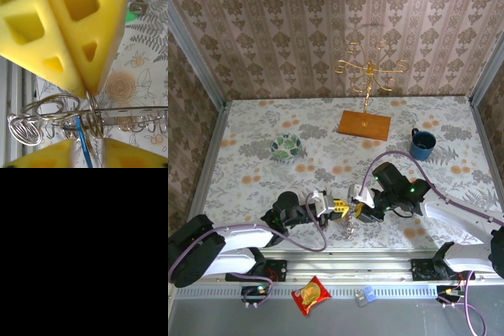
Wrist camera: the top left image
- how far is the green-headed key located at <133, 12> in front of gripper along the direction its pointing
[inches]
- 7.6 inches
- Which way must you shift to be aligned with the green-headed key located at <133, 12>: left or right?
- right
